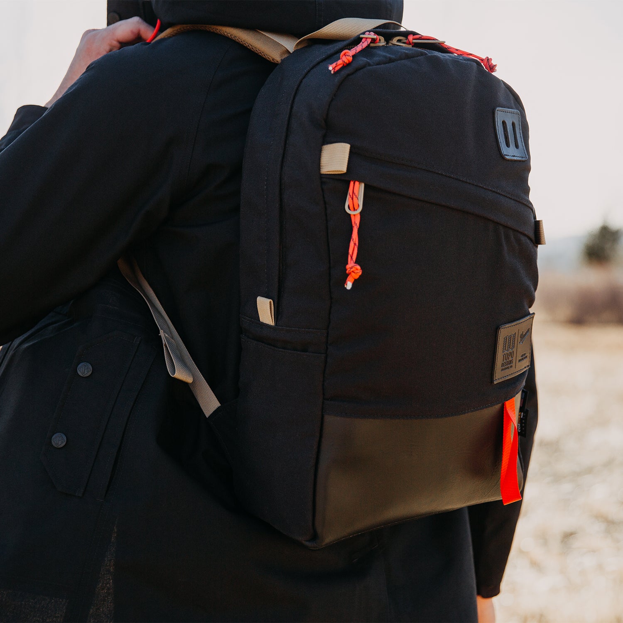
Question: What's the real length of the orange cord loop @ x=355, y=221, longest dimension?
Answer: 0.092 meters

